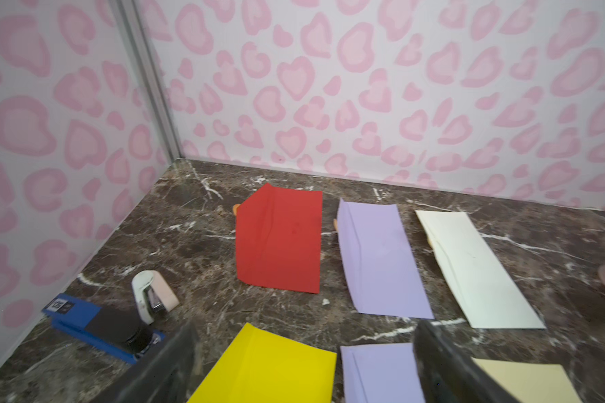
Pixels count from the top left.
(1) The red envelope at (279, 215) or the yellow envelope at (270, 370) — which is the hand nearer to?
Solution: the yellow envelope
